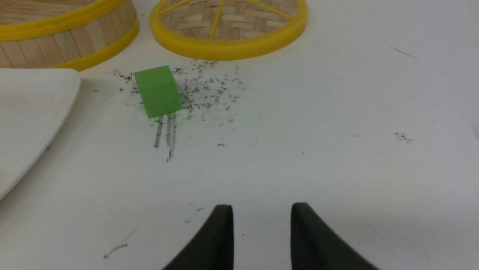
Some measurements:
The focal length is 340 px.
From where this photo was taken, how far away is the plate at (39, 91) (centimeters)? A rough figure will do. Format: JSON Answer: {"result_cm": 37}
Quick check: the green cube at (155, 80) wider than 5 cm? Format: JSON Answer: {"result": false}
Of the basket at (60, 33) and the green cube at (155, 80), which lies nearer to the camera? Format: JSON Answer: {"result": "green cube"}
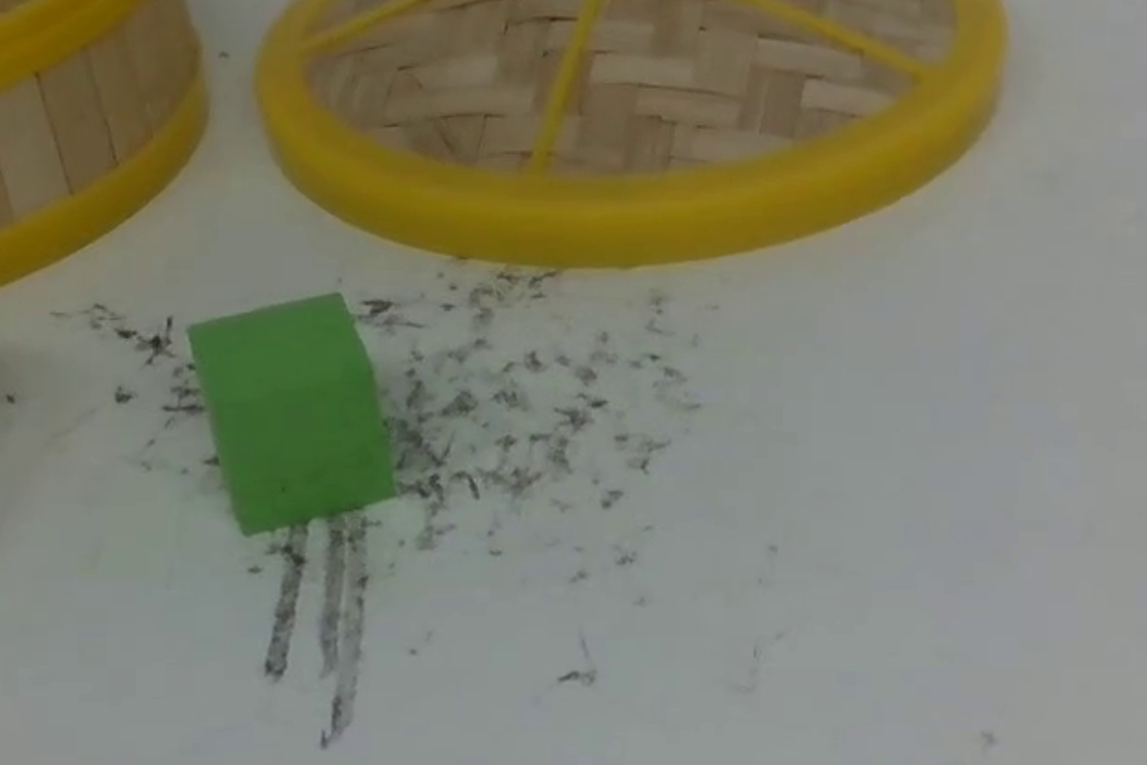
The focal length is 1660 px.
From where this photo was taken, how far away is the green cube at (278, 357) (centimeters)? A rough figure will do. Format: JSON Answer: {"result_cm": 35}
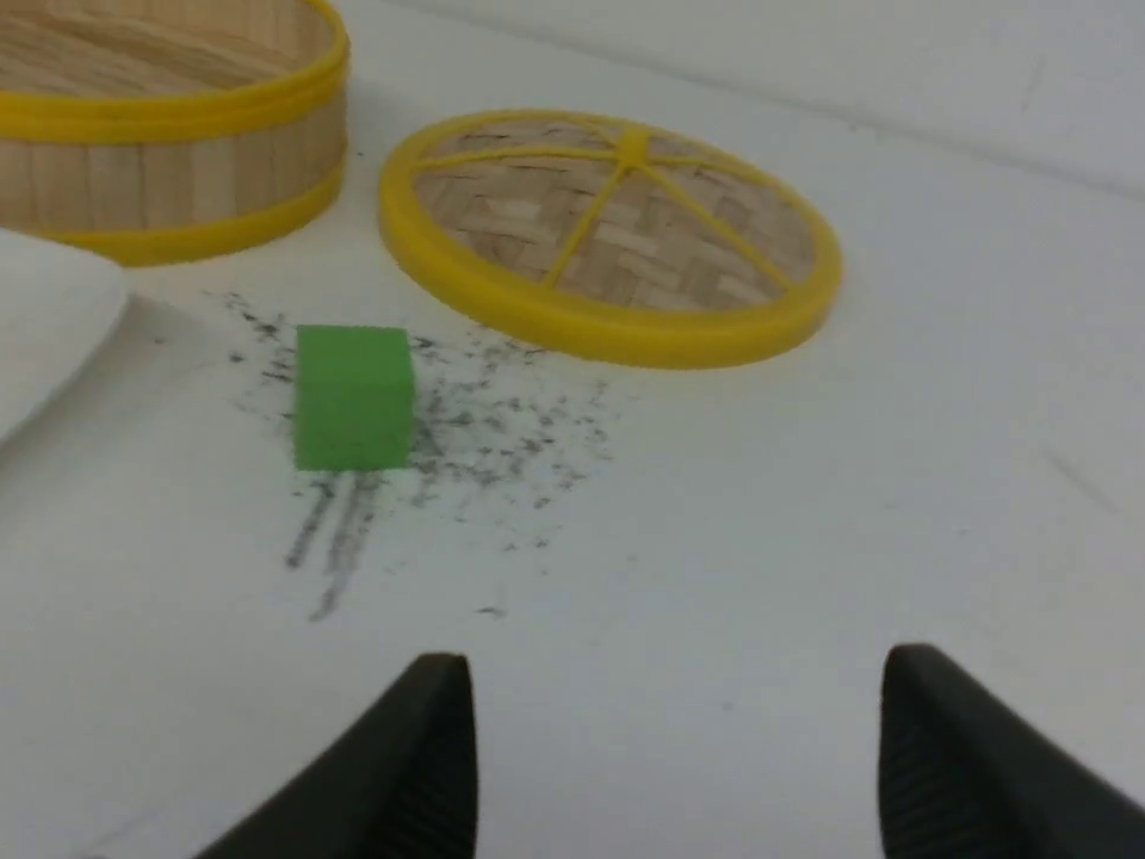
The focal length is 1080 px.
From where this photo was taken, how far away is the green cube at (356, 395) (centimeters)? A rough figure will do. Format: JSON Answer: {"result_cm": 33}
